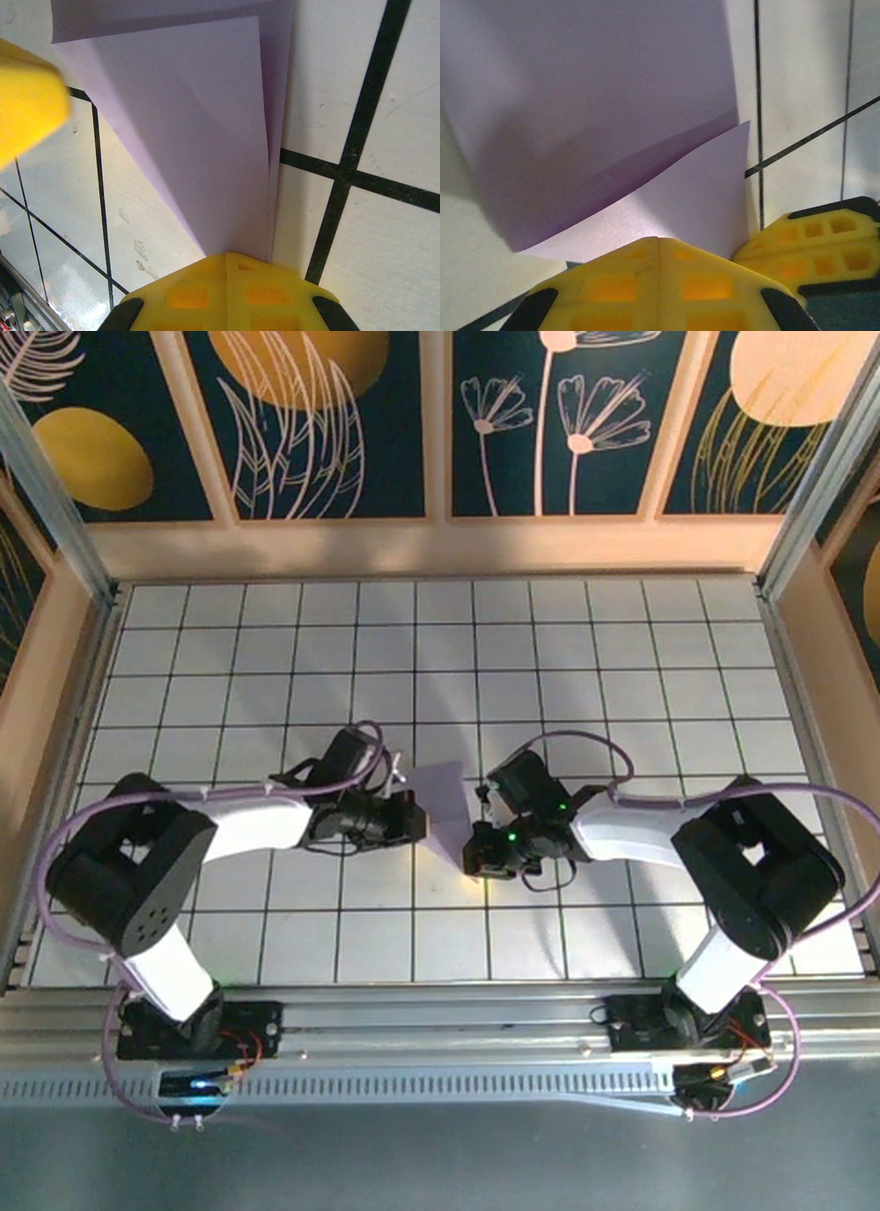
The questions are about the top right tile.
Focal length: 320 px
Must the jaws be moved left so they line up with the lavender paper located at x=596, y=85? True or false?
true
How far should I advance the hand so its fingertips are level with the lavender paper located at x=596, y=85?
23 mm
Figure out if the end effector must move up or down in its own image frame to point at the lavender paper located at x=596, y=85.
up
